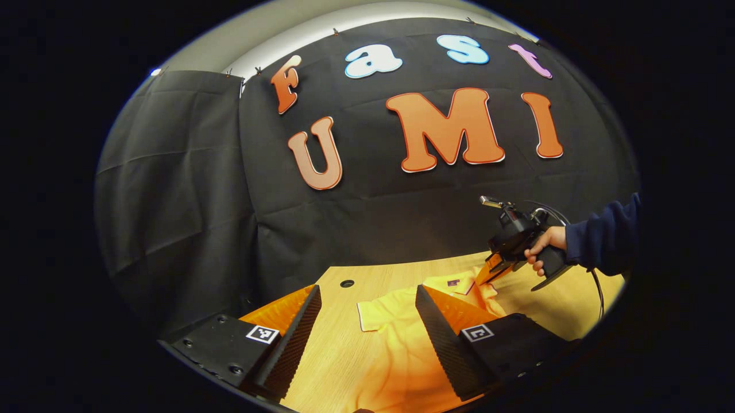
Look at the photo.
Can you tell how far the shirt at (396, 344) is from the camera, in centimetres? 29.7 centimetres, roughly.
How far does the surface at (229, 129) sit from the shirt at (396, 344), in centimetres? The distance is about 121.4 centimetres.
What distance is the surface at (408, 131) from the camera at, in centimetres? About 55.2 centimetres from the camera.
